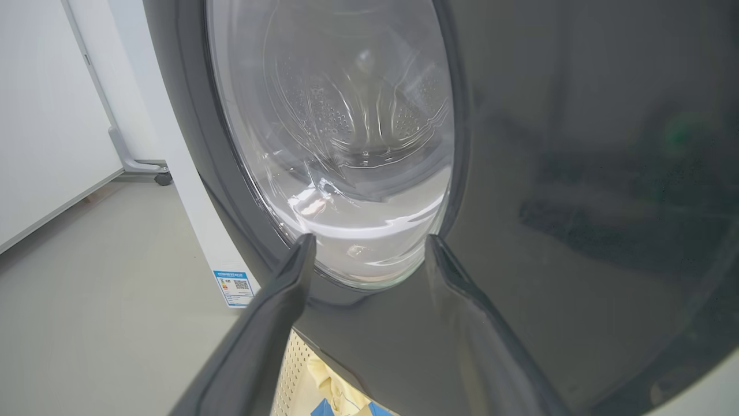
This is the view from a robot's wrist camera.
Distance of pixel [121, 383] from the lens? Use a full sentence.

Relative to the camera, pixel [121, 383] sits at a depth of 48.5 cm.

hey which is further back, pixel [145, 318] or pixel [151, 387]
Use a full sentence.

Of pixel [145, 318] and pixel [151, 387], the more remote from the camera is pixel [145, 318].

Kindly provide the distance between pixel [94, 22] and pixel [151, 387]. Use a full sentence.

A string stretched from pixel [94, 22] to pixel [151, 387] would measure 106.9 cm.

